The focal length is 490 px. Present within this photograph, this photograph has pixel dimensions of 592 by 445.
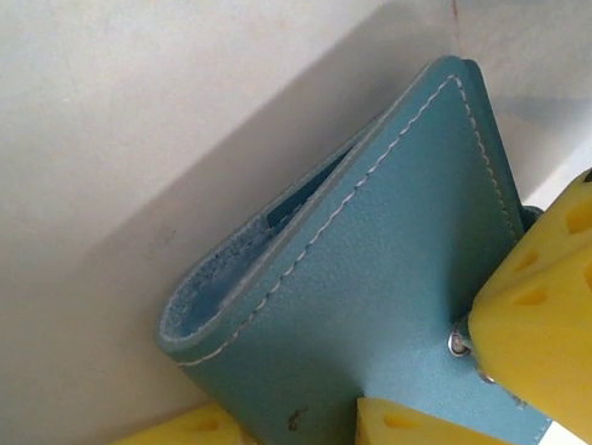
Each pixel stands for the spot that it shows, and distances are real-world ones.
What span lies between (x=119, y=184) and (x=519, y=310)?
68 mm

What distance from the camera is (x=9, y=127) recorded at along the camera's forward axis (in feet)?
0.201

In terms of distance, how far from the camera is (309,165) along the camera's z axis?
0.089 m

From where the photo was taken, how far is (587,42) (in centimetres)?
13.4

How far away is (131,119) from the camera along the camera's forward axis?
0.228ft

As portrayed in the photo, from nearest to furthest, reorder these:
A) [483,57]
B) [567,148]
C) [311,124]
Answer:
[311,124]
[483,57]
[567,148]

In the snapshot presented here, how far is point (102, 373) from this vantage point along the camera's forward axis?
7.4 centimetres

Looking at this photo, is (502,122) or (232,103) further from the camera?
(502,122)

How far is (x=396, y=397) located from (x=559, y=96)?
3.66 inches

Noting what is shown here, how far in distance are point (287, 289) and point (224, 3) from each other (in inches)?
1.73

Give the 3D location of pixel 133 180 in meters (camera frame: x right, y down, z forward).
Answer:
(-0.024, -0.006, 0.071)

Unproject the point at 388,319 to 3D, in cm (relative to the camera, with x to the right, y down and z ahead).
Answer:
(1.7, 1.7, 8.7)

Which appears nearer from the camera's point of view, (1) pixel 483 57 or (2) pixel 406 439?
(2) pixel 406 439

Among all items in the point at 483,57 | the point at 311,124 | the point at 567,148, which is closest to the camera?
the point at 311,124

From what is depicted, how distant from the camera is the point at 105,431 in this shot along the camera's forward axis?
76 mm

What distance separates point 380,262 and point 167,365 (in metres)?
0.040

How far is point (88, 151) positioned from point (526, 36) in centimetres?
10.5

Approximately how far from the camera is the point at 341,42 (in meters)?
0.088

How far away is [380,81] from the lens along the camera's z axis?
9.5 cm

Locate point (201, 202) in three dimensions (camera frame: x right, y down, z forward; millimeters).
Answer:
(-15, -3, 78)

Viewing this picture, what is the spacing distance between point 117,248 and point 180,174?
0.015 meters

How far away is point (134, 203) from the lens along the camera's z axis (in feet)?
0.237
